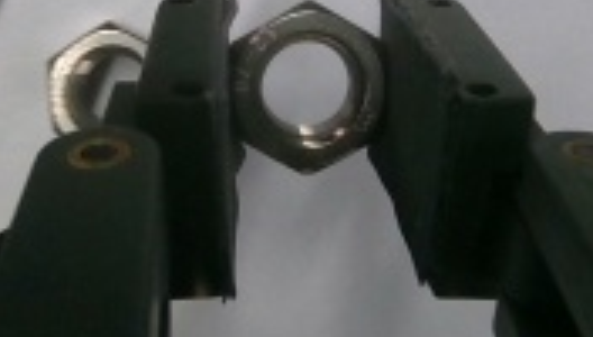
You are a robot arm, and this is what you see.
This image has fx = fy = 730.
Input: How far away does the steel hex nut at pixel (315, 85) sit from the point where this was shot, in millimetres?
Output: Somewhere near 126 millimetres.
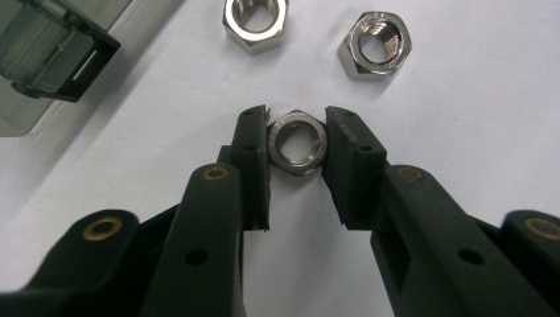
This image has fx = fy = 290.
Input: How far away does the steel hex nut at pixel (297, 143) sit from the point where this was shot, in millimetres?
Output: Somewhere near 100 millimetres.
